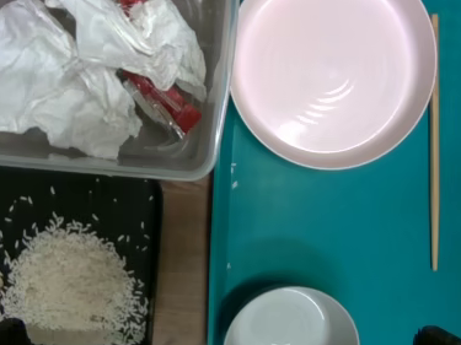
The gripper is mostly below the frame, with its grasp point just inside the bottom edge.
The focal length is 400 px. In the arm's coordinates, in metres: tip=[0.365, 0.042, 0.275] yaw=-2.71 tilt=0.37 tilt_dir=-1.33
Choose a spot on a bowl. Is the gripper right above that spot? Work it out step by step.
Bowl: pixel (290, 341)
Spot straight below the gripper: (199, 208)
Offset right in the picture ≈ 0.091 m
Offset up in the picture ≈ -0.131 m
Picture right, in the arm's axes = (cos(yaw), sin(yaw)) = (cos(-2.71), sin(-2.71)) = (-0.908, -0.418)
Picture up, in the arm's axes = (-sin(yaw), cos(yaw)) = (0.418, -0.908)
Move = offset right × picture right + offset up × picture up = 0.091 × (-0.908, -0.418) + (-0.131) × (0.418, -0.908) = (-0.137, 0.081) m
Target = tip + move = (0.365, 0.042) + (-0.137, 0.081) = (0.228, 0.123) m
Distance to move = √((-0.137)² + 0.081²) = 0.159 m
Lined up (within 0.02 m)? 0.159 ≥ 0.02, so no
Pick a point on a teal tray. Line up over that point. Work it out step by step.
Teal tray: pixel (323, 230)
Spot straight below the gripper: (199, 208)
Offset right in the picture ≈ 0.120 m
Offset up in the picture ≈ -0.020 m
Picture right, in the arm's axes = (cos(yaw), sin(yaw)) = (cos(-2.71), sin(-2.71)) = (-0.908, -0.418)
Picture up, in the arm's axes = (-sin(yaw), cos(yaw)) = (0.418, -0.908)
Move = offset right × picture right + offset up × picture up = 0.120 × (-0.908, -0.418) + (-0.020) × (0.418, -0.908) = (-0.117, -0.032) m
Target = tip + move = (0.365, 0.042) + (-0.117, -0.032) = (0.248, 0.010) m
Distance to move = √((-0.117)² + (-0.032)²) = 0.121 m
Already lined up (within 0.02 m)? 0.121 ≥ 0.02, so no
